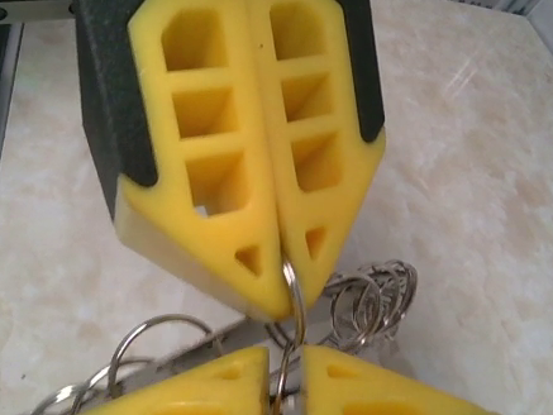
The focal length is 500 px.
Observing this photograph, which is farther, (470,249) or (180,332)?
(470,249)

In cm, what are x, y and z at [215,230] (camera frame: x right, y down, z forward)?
(-1.0, 0.4, 8.4)

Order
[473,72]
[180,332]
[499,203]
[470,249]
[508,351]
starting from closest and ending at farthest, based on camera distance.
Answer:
[180,332] < [508,351] < [470,249] < [499,203] < [473,72]

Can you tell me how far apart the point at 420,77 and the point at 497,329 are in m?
0.308

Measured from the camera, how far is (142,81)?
0.077m

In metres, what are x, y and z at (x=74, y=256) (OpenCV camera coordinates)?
(-0.136, 0.032, 0.337)

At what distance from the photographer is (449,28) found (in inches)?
26.62

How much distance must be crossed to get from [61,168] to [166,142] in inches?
12.77

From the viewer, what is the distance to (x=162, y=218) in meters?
0.081

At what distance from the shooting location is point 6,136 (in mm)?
371

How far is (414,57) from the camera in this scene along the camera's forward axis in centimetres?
60.5

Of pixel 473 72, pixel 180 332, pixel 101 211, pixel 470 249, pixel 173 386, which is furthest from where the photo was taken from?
pixel 473 72

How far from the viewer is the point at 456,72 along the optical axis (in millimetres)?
617

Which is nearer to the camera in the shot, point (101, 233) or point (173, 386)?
point (173, 386)

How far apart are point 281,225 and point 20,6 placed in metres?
0.075

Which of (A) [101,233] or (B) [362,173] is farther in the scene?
(A) [101,233]

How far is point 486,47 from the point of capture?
2.226 feet

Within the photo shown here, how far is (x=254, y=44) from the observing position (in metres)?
0.084

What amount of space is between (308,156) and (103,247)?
28.1 centimetres

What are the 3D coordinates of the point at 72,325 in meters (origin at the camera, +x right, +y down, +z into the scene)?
(-0.126, 0.073, 0.313)

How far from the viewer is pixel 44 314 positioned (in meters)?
0.312

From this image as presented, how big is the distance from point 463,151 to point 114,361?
408 mm

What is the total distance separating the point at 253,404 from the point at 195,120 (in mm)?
47
